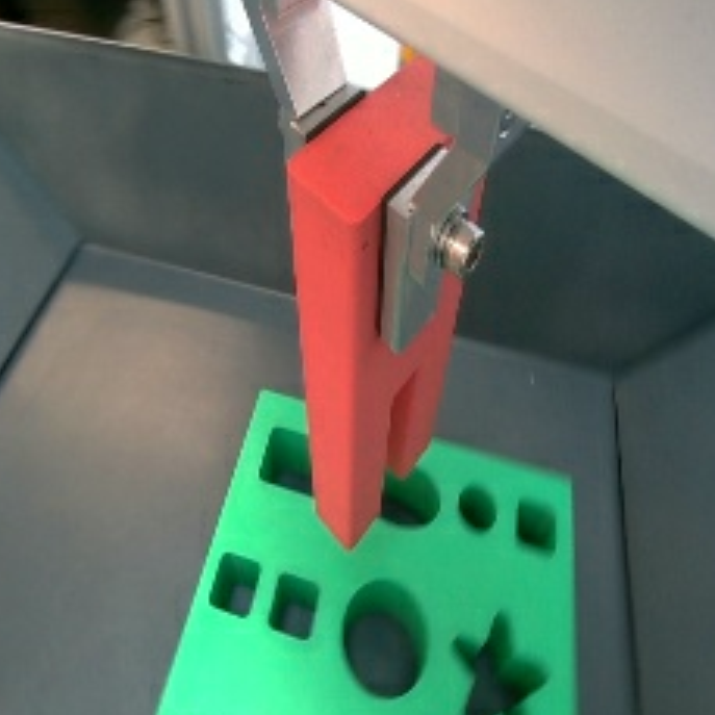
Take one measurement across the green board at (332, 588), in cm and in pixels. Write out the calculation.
Physical size ≈ 23.5 cm
Opposite edges: (198, 588), (572, 588)
Apparent size = 572 − 198 = 374 px
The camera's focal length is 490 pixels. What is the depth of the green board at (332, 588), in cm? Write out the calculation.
Distance = focal length × physical size / apparent size = 490 × 23.5 / 374 = 30.8 cm
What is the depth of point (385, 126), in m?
0.123
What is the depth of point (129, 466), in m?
0.393
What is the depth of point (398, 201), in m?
0.111
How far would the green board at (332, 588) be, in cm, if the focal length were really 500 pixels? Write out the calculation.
Distance = focal length × physical size / apparent size = 500 × 23.5 / 374 = 31.4 cm
